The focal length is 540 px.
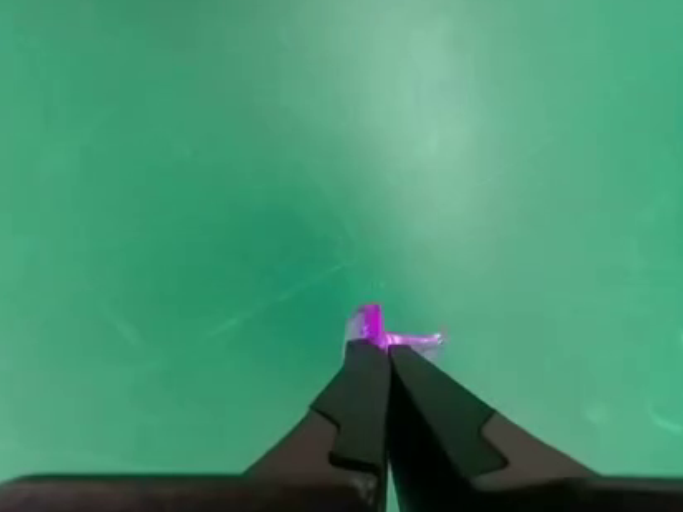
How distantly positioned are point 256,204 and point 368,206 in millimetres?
26

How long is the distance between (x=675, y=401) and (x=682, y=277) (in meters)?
0.031

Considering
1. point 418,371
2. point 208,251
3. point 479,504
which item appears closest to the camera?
point 479,504

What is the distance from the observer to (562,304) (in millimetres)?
130

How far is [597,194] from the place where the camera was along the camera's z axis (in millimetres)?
129

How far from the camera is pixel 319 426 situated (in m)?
0.069

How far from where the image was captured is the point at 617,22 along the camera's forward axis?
0.421ft

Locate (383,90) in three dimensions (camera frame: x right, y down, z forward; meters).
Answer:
(0.010, -0.038, 0.126)

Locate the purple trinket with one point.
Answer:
[372,328]

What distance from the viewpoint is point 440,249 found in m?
0.128

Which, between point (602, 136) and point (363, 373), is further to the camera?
point (602, 136)

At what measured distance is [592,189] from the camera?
129 mm

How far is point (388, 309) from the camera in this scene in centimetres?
12.8

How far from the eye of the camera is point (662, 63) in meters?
0.129

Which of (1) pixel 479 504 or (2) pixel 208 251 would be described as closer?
(1) pixel 479 504

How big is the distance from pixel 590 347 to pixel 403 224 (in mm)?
55

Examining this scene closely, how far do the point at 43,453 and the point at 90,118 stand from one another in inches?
3.17

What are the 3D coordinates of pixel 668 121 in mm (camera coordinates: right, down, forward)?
(78, -32, 129)
